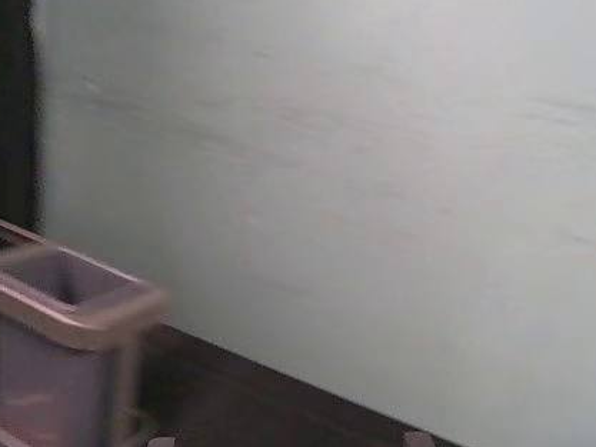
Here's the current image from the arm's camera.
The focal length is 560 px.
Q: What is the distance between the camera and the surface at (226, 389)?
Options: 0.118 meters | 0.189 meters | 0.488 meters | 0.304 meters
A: 0.488 meters
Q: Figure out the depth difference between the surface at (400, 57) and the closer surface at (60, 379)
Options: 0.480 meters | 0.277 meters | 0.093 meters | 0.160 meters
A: 0.480 meters
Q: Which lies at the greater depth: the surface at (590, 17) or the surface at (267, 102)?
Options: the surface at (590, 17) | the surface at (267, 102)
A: the surface at (267, 102)
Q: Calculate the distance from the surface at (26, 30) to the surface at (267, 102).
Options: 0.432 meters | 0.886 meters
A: 0.432 meters
